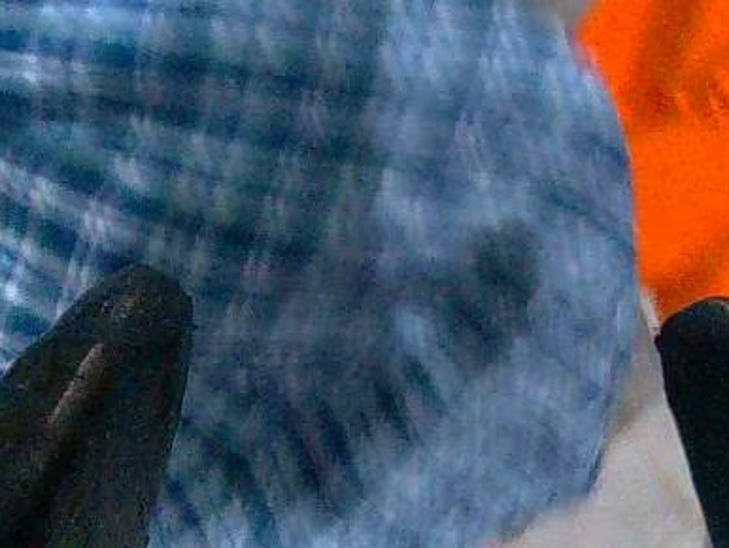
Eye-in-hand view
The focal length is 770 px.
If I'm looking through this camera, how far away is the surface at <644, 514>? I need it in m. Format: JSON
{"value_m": 0.85}
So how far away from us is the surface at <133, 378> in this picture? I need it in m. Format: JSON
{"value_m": 0.08}
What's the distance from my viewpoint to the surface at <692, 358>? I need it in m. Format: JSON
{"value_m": 0.10}
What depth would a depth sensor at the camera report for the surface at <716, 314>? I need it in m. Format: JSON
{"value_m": 0.09}
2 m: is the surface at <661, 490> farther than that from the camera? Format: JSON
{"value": false}
